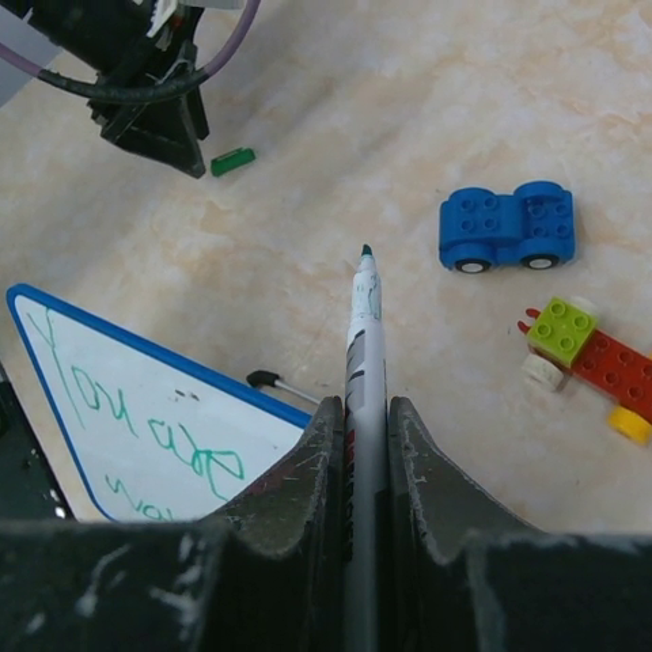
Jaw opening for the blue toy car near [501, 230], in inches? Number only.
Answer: 1.9
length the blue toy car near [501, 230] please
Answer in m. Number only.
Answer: 0.093
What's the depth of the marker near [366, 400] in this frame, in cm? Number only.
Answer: 13.5
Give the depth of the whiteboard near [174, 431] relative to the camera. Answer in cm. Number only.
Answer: 30.9
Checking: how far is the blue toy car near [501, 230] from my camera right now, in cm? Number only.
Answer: 40.6
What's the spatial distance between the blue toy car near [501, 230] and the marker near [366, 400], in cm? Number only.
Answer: 29.6
